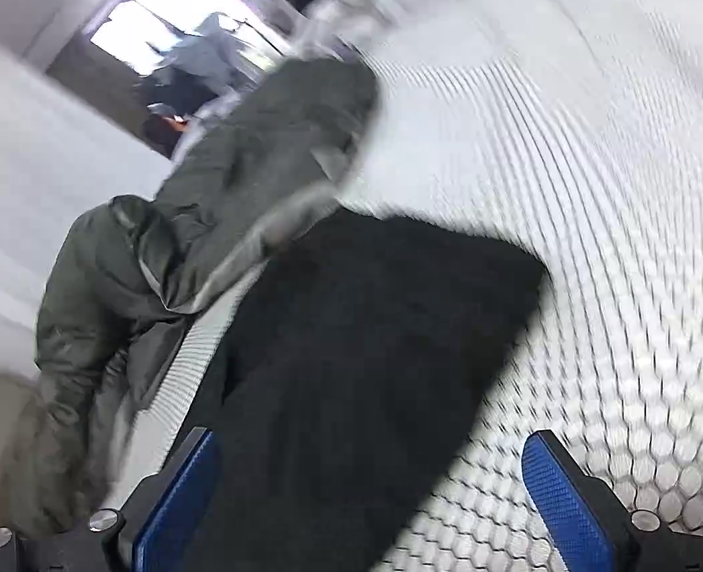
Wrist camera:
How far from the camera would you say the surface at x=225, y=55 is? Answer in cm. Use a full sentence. The distance from the camera to the surface at x=225, y=55 is 362.4 centimetres.
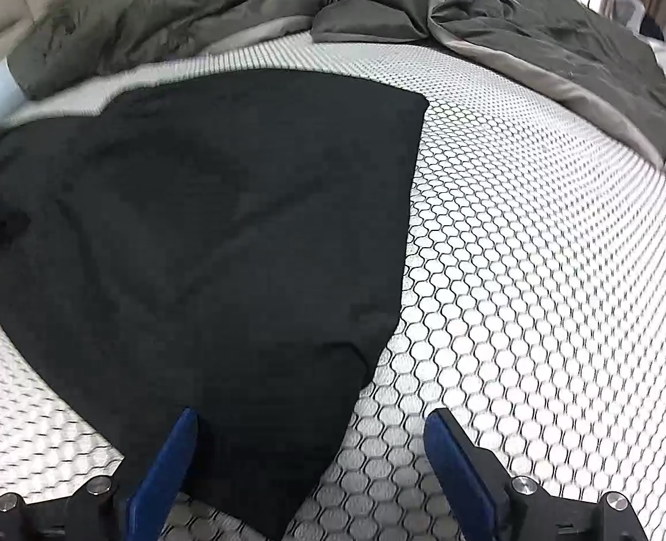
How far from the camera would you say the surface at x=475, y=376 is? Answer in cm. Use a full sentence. The distance from the camera to the surface at x=475, y=376 is 12.9 centimetres.
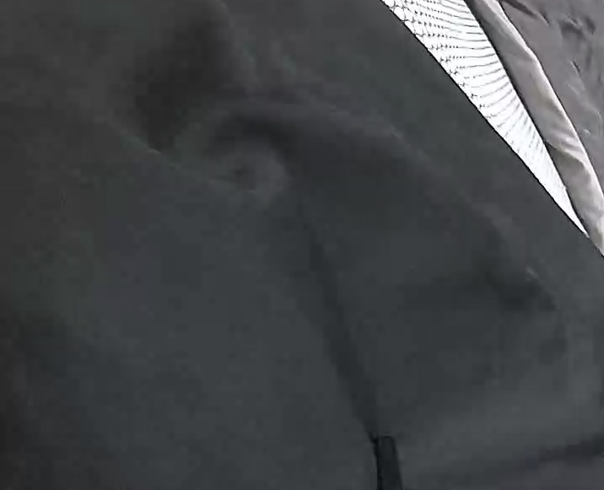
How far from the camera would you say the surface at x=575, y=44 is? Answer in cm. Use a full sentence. The distance from the camera to the surface at x=575, y=44 is 76.1 centimetres.
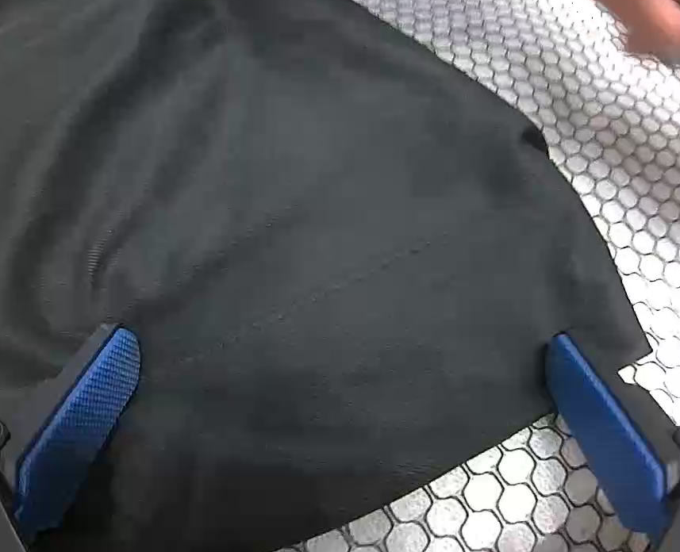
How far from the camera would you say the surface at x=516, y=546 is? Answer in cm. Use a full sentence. The distance from the camera to the surface at x=516, y=546 is 10.7 centimetres.
